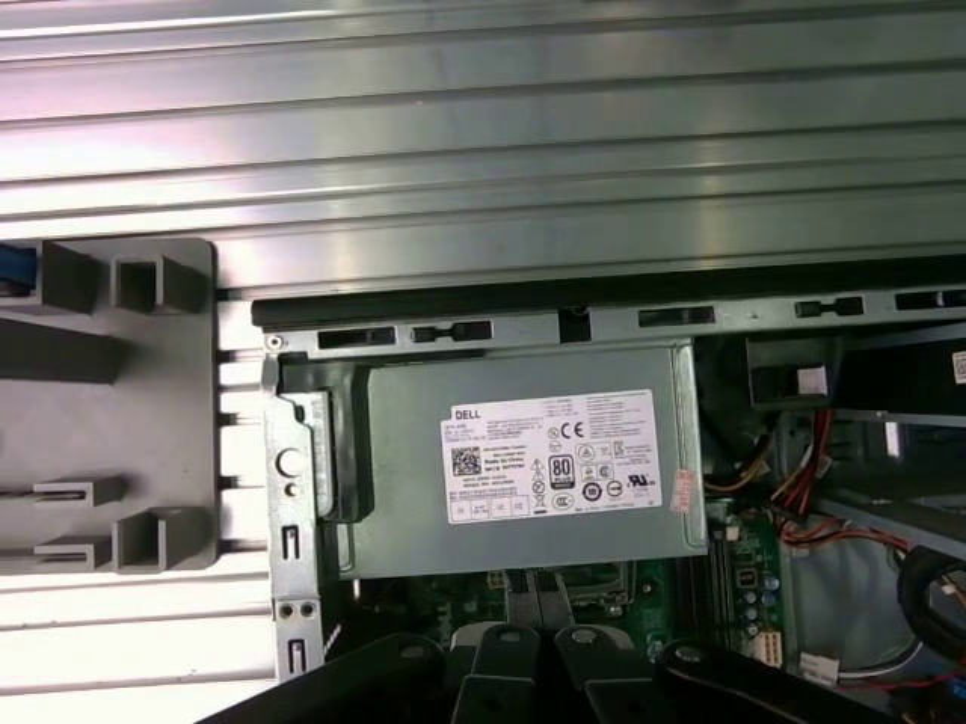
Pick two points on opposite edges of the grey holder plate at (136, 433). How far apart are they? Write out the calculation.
Real span ≈ 20.5 cm
Edge pixels: (108, 240), (108, 569)
Span in pixels = 569 - 240 = 329 px
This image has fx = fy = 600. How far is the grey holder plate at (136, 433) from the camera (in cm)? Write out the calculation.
Distance from the camera = focal length * real span / span in pixels = 600 * 20.5 / 329 = 37.4 cm
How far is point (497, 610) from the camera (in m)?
0.342
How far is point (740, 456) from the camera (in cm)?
36.5
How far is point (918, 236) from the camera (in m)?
0.375
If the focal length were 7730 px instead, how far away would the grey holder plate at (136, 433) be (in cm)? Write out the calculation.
Distance from the camera = focal length * real span / span in pixels = 7730 * 20.5 / 329 = 481.7 cm
